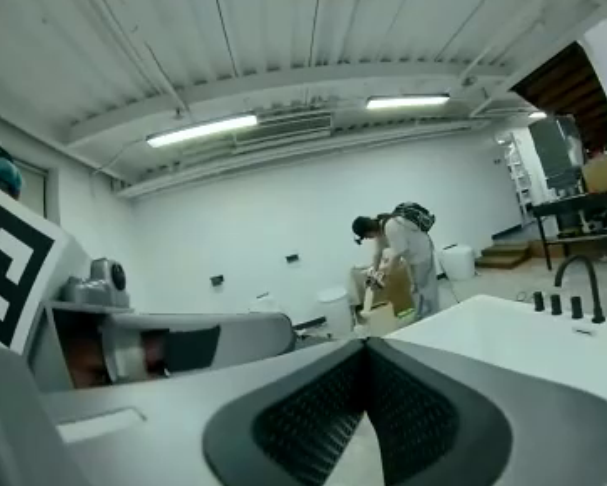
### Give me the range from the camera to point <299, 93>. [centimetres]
258

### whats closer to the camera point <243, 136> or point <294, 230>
point <243, 136>

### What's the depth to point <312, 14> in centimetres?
151

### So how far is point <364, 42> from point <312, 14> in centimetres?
63

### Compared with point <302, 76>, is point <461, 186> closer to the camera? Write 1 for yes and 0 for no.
0

